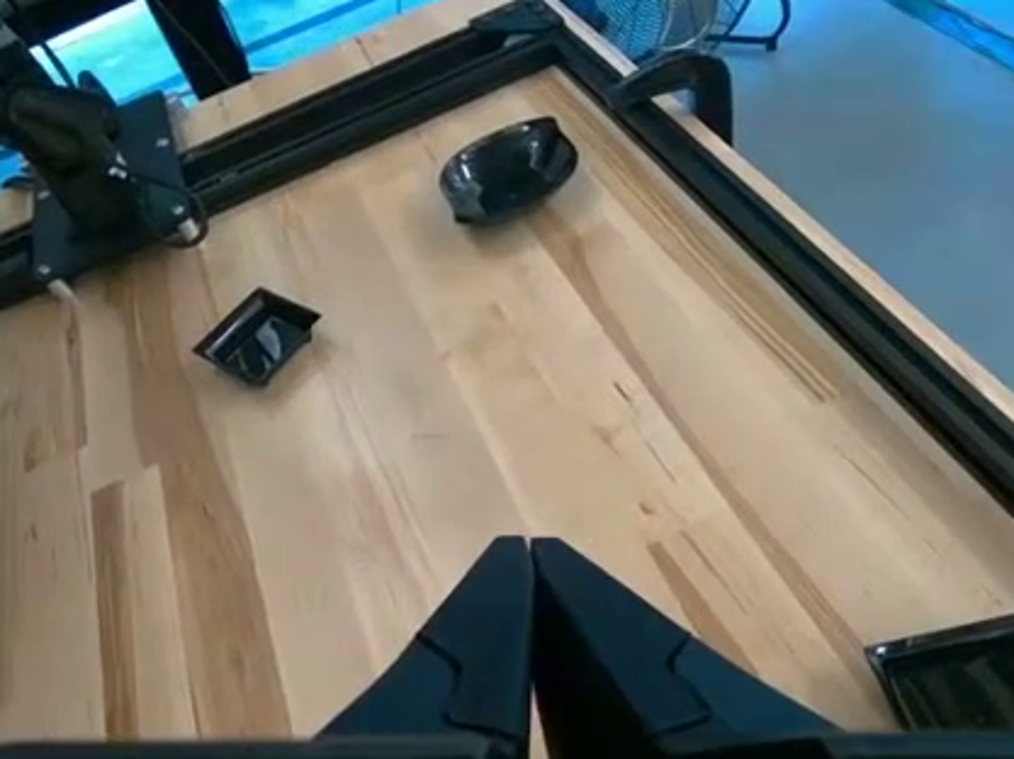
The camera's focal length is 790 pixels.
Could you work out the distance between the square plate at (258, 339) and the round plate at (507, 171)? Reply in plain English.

Measured in 3D, the distance from the square plate at (258, 339) to the round plate at (507, 171) is 0.194 m.

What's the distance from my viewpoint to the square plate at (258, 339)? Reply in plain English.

The square plate at (258, 339) is at a depth of 0.496 m.

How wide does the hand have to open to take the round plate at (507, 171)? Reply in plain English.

For the round plate at (507, 171), the width is 0.089 m.

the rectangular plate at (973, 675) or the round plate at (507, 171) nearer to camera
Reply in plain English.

Weighing the rectangular plate at (973, 675) against the round plate at (507, 171) for camera distance, the nearer is the rectangular plate.

